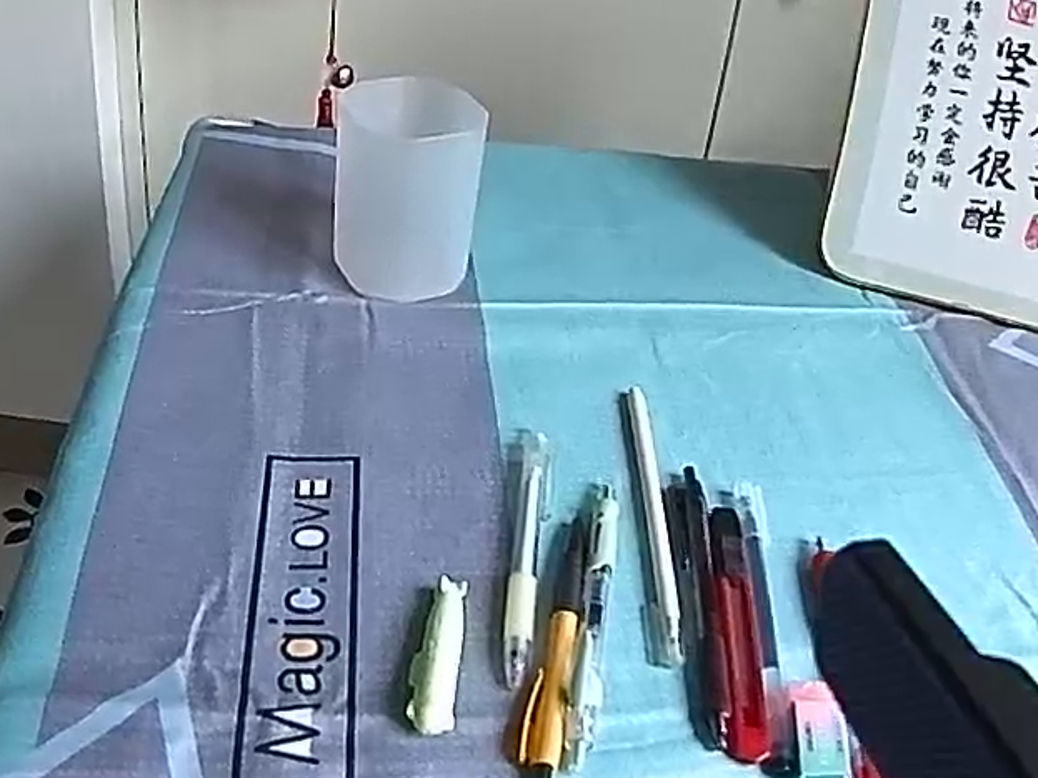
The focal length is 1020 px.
Sliding the red pen located at (730, 587) away from the frosted plastic cup located at (425, 234)? Push it left or right, as the camera sees it?
Right
To push the frosted plastic cup located at (425, 234) away from the red pen located at (730, 587), should I put my hand on the right or left side of the frosted plastic cup located at (425, 234), as seen from the camera?
Right
